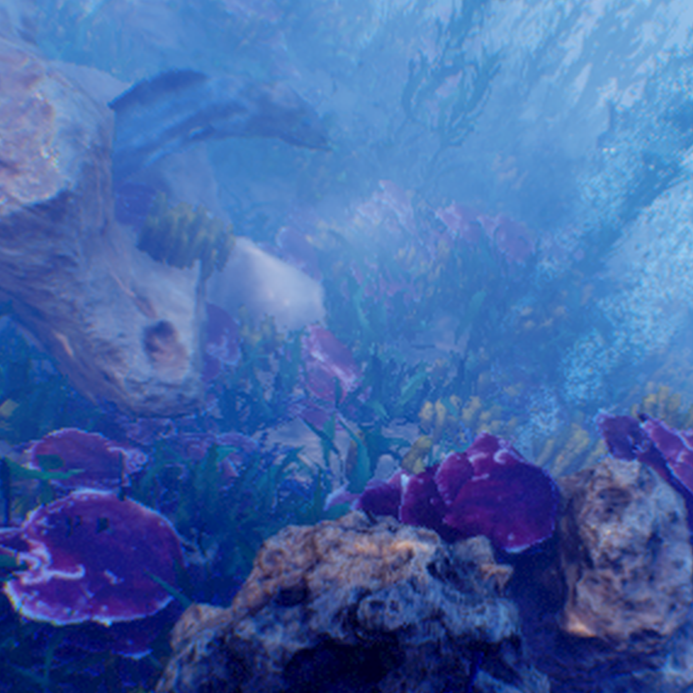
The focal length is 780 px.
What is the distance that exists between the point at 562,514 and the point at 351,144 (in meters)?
11.0

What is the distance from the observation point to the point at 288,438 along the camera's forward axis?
353 inches

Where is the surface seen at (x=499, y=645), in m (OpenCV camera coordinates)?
(0.68, 1.32, 3.23)

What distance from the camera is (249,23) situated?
14.9 m

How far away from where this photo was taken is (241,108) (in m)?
9.82

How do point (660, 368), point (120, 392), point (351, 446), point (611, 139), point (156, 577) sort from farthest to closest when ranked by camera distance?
point (611, 139), point (660, 368), point (351, 446), point (120, 392), point (156, 577)

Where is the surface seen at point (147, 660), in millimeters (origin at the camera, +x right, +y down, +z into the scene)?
(-1297, 2091, 5091)

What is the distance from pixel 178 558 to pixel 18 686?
1.24 m

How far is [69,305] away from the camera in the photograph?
715 cm

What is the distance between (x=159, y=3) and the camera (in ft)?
46.1

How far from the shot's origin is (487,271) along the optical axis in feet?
39.7

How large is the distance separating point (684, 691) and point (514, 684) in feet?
7.92

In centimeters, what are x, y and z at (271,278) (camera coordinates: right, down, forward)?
(-94, -84, 1065)

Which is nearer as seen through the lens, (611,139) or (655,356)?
(655,356)

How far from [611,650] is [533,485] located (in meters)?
1.10

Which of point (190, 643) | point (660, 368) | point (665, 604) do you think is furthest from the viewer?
point (660, 368)

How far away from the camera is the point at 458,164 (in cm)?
1587

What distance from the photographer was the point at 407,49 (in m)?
16.6

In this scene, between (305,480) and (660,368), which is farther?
(660,368)

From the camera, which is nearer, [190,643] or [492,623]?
[492,623]

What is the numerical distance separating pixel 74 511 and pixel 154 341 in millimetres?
2521

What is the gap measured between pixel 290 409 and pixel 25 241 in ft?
11.2

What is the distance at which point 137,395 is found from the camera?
7.24 metres
